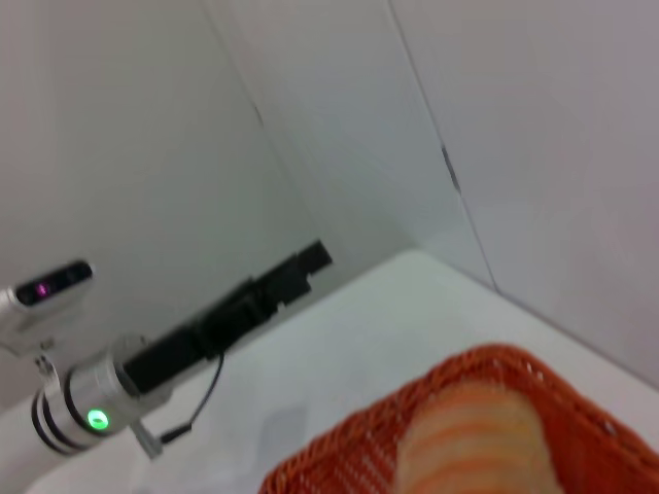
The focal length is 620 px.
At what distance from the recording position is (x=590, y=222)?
457 mm

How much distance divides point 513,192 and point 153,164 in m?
0.665

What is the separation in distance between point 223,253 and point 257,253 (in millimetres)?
63

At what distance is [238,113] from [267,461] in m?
0.604

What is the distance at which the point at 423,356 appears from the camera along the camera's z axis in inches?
25.61

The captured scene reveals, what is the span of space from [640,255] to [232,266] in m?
0.809

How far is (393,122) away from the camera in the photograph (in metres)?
0.668

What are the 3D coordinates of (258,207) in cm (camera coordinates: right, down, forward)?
(-13.8, -7.3, 110.8)

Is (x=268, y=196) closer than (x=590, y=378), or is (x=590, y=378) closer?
(x=590, y=378)

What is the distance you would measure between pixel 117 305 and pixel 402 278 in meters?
0.538

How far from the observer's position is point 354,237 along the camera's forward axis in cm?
102.1

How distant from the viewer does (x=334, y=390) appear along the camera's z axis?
67.3 centimetres

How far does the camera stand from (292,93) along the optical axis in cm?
91.6

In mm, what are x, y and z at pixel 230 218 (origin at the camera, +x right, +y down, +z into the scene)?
(-187, -52, 1096)

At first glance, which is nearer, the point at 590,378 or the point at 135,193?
the point at 590,378

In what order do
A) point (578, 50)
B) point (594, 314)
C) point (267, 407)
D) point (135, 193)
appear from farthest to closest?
point (135, 193), point (267, 407), point (594, 314), point (578, 50)

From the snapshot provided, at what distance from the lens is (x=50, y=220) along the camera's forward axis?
3.254 ft

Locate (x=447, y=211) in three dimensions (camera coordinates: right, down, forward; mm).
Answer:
(119, -40, 671)

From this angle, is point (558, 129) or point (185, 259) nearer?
point (558, 129)

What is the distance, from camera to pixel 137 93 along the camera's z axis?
38.09 inches

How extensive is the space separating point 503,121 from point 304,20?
1.136 ft

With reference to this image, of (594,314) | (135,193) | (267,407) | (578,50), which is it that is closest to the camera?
(578,50)

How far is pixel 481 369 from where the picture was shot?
48.7 centimetres
